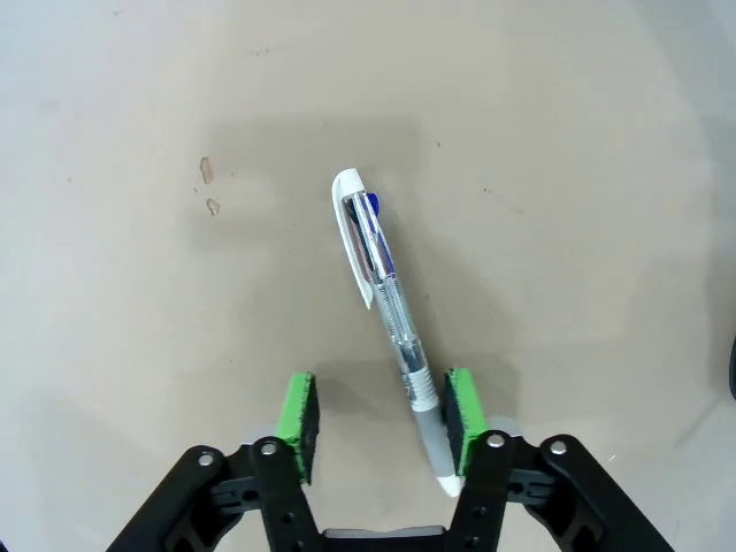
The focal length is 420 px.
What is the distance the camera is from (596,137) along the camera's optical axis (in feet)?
0.448

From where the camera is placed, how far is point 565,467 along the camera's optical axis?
8.8 centimetres

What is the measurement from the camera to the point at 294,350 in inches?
6.21

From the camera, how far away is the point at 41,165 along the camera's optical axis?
144mm

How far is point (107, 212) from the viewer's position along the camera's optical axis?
0.149m

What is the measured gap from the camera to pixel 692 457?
0.166 meters

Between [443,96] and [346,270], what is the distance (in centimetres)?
7.2

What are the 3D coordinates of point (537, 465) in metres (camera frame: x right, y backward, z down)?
(0.044, -0.095, 0.048)

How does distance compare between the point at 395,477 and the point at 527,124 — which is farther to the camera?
the point at 395,477

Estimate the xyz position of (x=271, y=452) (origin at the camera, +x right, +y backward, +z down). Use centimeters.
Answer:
(-2.5, -10.1, 4.4)

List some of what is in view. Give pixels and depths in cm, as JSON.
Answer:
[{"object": "silver-white pen", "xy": [385, 293], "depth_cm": 14.5}]

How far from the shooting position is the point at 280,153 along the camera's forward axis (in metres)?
0.142

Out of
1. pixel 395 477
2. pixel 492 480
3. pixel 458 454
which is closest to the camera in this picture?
pixel 492 480

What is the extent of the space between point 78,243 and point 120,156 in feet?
0.143

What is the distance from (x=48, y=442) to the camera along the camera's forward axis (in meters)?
0.178

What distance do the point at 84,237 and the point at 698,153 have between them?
0.887ft

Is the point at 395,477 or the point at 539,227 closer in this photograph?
the point at 539,227

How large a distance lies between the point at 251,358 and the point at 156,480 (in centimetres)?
9.5
